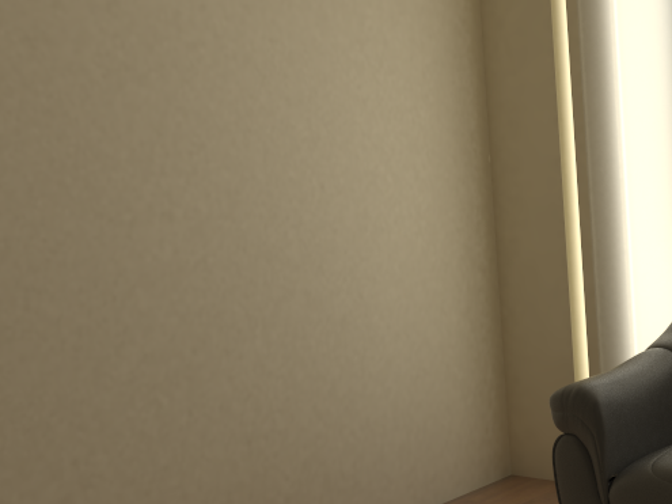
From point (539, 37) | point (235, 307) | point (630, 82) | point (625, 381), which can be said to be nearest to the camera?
point (625, 381)

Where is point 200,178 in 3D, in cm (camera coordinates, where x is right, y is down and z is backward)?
(-42, -23, -387)

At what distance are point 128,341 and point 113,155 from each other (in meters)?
0.55

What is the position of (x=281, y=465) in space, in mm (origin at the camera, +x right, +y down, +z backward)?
(-179, 716, -4110)

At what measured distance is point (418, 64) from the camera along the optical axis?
4.62m

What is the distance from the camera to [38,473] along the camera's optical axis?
3465 millimetres

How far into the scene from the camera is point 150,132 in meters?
3.73

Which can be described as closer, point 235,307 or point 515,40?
point 235,307

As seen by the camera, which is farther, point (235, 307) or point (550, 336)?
point (550, 336)

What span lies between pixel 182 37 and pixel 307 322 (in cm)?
106

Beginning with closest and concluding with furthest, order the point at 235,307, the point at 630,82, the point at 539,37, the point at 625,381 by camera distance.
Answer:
the point at 625,381 < the point at 235,307 < the point at 630,82 < the point at 539,37

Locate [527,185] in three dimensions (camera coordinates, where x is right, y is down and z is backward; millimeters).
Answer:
(773, -269, -4818)

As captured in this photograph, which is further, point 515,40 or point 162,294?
point 515,40

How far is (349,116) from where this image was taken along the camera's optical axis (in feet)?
14.3

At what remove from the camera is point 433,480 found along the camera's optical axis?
4.68 metres

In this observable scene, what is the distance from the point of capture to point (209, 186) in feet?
12.8

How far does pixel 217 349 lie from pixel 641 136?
69.1 inches

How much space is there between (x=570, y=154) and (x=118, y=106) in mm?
1920

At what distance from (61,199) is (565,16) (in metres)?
2.22

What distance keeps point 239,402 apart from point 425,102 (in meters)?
1.42

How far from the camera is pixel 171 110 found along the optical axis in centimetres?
379

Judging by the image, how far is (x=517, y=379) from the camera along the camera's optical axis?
16.3 feet

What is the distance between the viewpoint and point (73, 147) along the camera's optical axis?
3543mm
